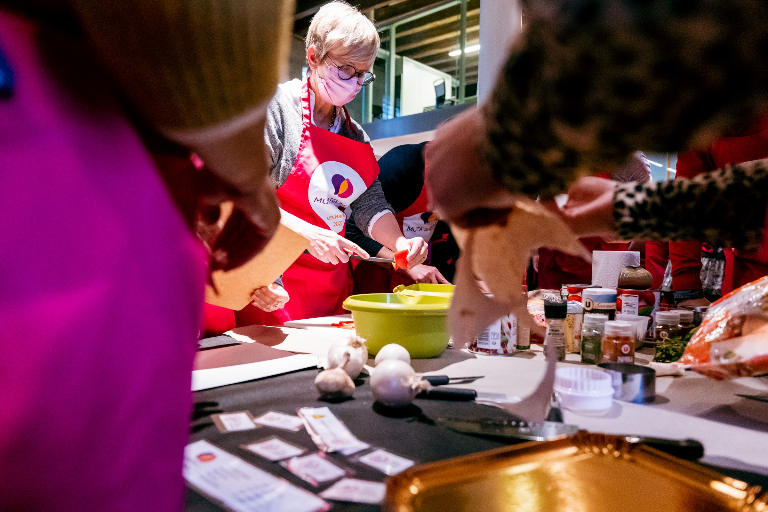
closest to lens, the paper label card @ (329, 431) or the green plastic bowl @ (401, 322)	The paper label card
larger camera distance pixel (49, 67) or the knife with black handle @ (562, 431)	The knife with black handle @ (562, 431)
real distance the knife with black handle @ (562, 431) to the green plastic bowl @ (401, 322)	38.1 cm
camera range to pixel (115, 205)	37.5 cm
pixel (32, 6) z distance from camera	38.3 cm
lens-to-pixel (553, 76) distance	33.5 cm
